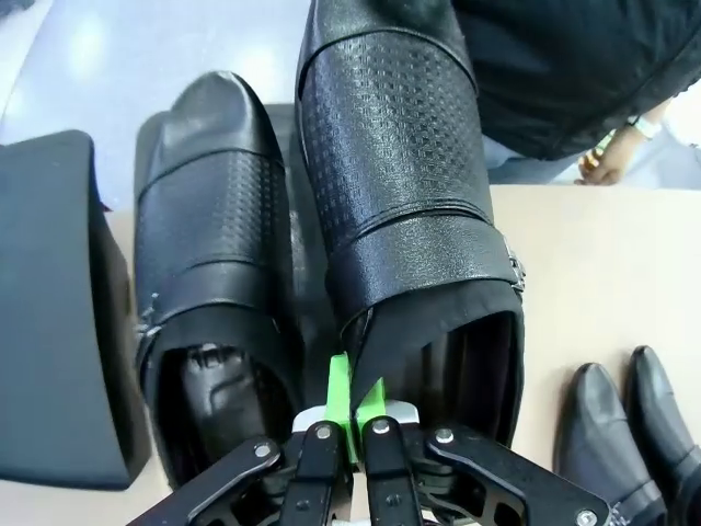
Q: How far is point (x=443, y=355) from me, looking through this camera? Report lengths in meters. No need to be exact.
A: Its depth is about 0.15 m.
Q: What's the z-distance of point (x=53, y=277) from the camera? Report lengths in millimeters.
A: I'd estimate 204 mm.
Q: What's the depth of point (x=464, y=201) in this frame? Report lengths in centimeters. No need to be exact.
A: I'd say 12 cm.
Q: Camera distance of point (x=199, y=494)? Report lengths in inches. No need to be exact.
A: Estimated at 3 in.
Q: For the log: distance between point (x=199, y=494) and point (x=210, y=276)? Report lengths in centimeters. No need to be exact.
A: Approximately 9 cm.
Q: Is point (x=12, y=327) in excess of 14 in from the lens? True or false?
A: false
